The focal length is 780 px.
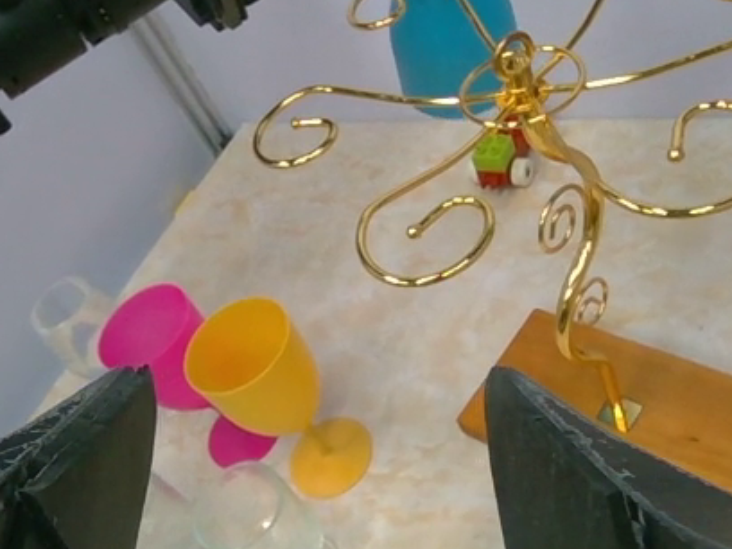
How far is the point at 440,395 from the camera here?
65.4 cm

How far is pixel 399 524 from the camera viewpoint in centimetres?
59.1

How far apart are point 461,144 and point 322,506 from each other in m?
0.428

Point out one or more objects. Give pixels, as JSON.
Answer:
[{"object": "rack", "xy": [549, 110]}, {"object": "glass", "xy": [451, 22]}]

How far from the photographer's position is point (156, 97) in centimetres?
101.3

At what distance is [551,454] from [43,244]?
2.923 feet

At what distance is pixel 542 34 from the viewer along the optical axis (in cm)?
76.0

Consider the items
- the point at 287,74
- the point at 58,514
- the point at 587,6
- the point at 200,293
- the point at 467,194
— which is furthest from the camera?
the point at 287,74

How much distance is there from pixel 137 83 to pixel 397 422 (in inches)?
23.26

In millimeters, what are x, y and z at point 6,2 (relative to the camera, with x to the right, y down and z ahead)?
(-167, -126, 351)

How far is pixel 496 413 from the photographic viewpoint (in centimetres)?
14.0

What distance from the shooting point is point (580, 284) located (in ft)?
1.469

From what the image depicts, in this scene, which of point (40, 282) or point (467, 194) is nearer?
point (467, 194)

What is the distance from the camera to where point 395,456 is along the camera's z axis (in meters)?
0.631

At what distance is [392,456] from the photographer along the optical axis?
632mm

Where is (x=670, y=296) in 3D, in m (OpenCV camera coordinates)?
(0.244, 0.018, 0.634)

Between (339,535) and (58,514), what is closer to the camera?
(58,514)

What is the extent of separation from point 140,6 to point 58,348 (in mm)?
354
